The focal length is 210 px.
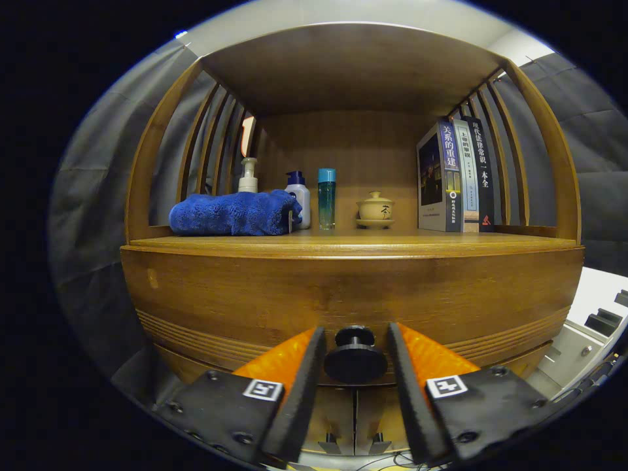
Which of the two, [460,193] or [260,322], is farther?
[460,193]

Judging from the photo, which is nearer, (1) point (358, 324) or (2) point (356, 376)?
(2) point (356, 376)

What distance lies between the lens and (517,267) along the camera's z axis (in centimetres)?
11.6

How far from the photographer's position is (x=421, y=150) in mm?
416

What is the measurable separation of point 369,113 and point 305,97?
19.1cm

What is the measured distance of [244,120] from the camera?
1.637 feet

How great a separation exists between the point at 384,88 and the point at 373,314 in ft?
1.90

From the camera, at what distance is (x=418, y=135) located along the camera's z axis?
462 millimetres

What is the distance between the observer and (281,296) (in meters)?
0.15

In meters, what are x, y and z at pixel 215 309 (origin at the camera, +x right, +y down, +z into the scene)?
(-0.094, 0.075, 0.166)

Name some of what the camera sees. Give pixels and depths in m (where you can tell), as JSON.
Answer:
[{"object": "small lidded cup", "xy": [375, 209], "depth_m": 0.438}, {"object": "countertop", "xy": [351, 243]}, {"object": "dark cap", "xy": [295, 178], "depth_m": 0.490}, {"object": "round dark knob", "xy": [355, 358], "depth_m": 0.114}, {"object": "folded blue towel", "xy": [233, 212], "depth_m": 0.268}, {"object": "pump bottle", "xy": [248, 177], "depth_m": 0.491}]

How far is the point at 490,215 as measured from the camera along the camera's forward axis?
282mm

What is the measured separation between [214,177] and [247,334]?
39.0cm

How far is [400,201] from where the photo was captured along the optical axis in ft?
1.62

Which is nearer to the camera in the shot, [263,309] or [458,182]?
[263,309]

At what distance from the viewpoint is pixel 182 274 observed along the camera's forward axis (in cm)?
17.4

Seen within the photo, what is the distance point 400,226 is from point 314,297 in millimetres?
415

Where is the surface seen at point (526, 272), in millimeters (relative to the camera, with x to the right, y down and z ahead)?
(189, 40, 113)
